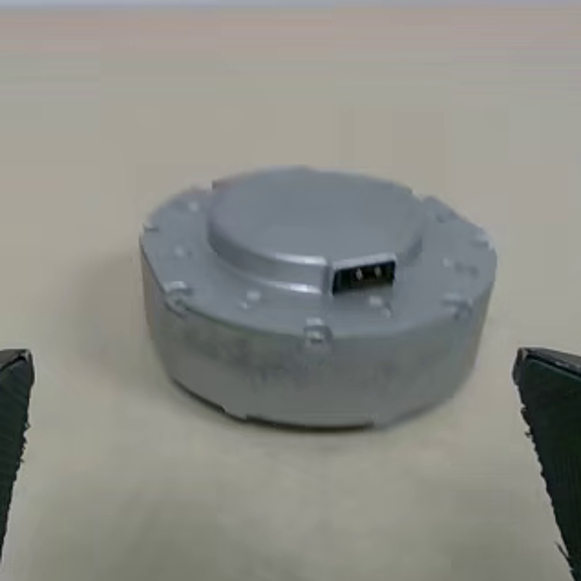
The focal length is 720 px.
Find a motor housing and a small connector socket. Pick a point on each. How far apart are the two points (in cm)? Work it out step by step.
Motor housing: pixel (311, 362), depth ≈ 16.8 cm
Small connector socket: pixel (364, 273), depth ≈ 17.5 cm
Gap across the image ≈ 2.5 cm
Depth gap = 17.5 - 16.8 = 0.7 cm
Distance = √(gap across the image² + depth gap²) = √(2.5² + 0.7²) = 2.6 cm
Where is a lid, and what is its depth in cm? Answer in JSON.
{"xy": [315, 318], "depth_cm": 16.8}
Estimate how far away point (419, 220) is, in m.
0.190
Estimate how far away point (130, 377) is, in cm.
19.8
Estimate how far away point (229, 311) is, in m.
0.172
